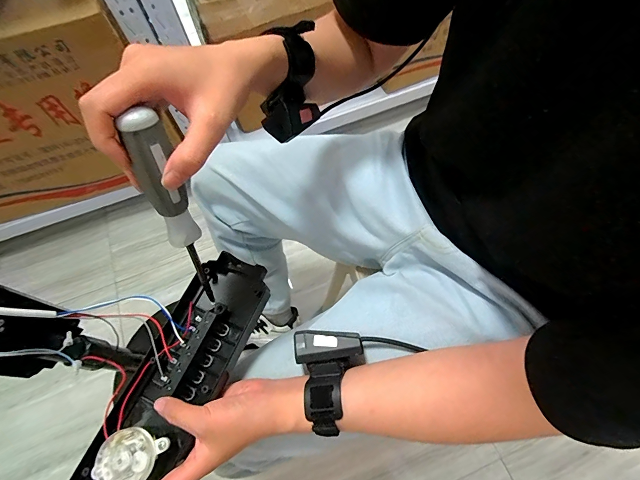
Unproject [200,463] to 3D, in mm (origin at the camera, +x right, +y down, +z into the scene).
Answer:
(-110, 205, 312)

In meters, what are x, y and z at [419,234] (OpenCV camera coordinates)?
(0.118, -0.006, 0.405)

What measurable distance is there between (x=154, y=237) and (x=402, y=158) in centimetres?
97.2

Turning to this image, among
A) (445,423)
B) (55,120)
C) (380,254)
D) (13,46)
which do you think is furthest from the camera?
(55,120)

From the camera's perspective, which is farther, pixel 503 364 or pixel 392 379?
pixel 392 379

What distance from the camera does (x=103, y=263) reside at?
1.117m

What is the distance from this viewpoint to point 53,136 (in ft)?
2.767

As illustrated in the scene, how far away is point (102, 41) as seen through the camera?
676 millimetres

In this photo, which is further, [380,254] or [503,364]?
[380,254]

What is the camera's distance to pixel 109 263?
1.114m

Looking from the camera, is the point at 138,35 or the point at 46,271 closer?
the point at 138,35

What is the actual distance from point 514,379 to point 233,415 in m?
0.245

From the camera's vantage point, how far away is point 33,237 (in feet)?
3.886

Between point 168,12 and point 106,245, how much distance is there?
2.550ft

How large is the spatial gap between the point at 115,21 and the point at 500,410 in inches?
34.08

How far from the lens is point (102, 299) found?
1065 mm

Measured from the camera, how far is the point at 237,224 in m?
0.607

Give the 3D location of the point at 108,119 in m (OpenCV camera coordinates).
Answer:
(-0.132, -0.075, 0.213)

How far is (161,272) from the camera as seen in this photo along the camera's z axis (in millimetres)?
1083

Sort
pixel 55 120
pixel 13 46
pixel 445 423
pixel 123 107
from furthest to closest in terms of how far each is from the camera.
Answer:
1. pixel 55 120
2. pixel 13 46
3. pixel 445 423
4. pixel 123 107

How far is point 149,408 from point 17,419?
35.16 inches

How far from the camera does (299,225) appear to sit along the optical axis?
1.698 ft

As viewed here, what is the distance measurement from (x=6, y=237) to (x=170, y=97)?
125.0cm
